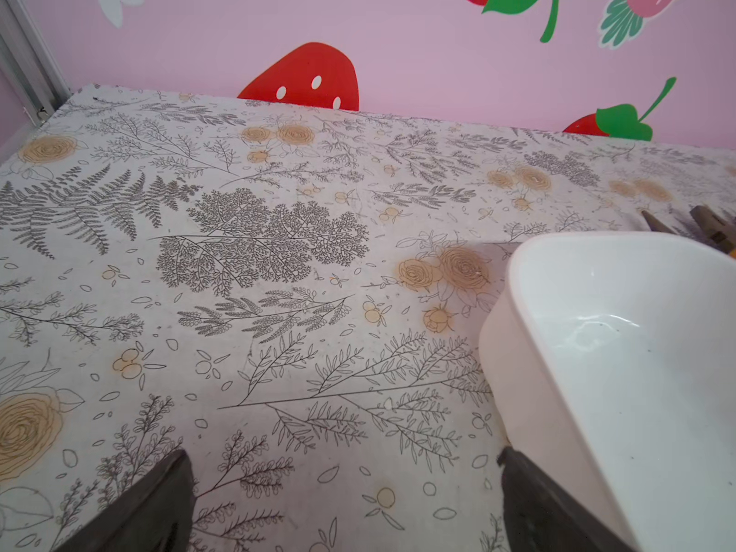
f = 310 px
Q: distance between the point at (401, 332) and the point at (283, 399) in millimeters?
Approximately 80 mm

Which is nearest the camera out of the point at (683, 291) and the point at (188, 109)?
The point at (683, 291)

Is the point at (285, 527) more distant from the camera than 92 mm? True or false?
True

